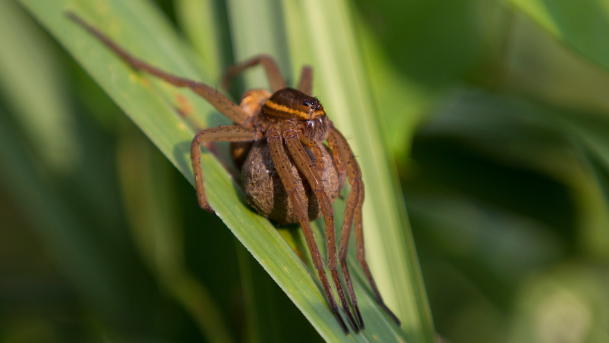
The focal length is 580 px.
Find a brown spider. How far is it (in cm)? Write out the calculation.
Location: (283, 164)
Endpoints: (69, 12), (398, 322)
Apparent span = sqrt((398 - 69)^2 + (322 - 12)^2) = 452 px
True span ≈ 4.7 cm
Distance from the camera = focal length * true span / apparent span = 580 * 4.7 / 452 = 6.0 cm
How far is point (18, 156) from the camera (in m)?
0.079
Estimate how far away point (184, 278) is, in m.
0.077
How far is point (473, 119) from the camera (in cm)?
7.6
